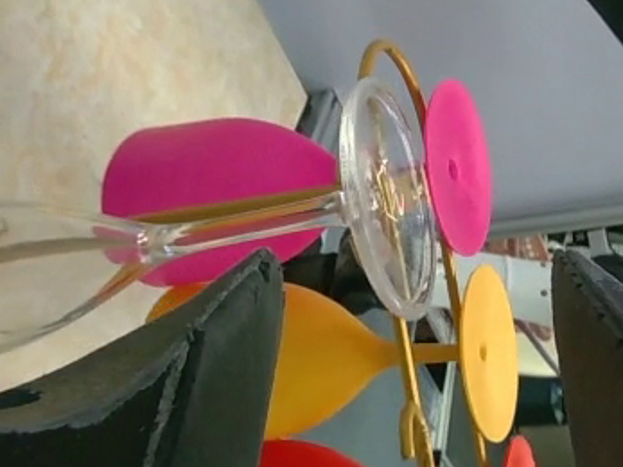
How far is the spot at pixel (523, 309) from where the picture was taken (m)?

0.701 meters.

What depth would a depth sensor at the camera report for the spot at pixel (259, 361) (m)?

0.132 meters.

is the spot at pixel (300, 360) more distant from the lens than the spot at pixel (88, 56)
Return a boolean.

False

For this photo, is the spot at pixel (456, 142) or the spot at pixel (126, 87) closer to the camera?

The spot at pixel (456, 142).

